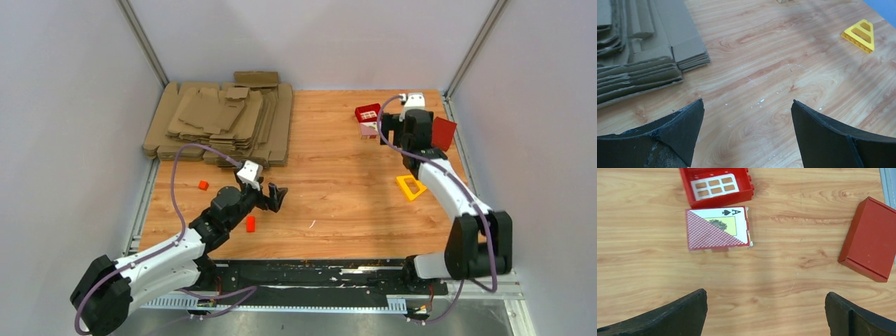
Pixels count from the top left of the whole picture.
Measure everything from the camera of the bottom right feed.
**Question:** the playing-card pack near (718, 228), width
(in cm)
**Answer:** Side to side, the width of the playing-card pack near (718, 228) is about 6.2 centimetres.

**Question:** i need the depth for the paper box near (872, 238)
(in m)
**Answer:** From the lens, the paper box near (872, 238) is about 0.330 metres away.

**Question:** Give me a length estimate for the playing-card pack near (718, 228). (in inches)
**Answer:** The overall length of the playing-card pack near (718, 228) works out to 3.5 inches.

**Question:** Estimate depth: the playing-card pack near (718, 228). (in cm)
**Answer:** The depth of the playing-card pack near (718, 228) is 29.5 centimetres.

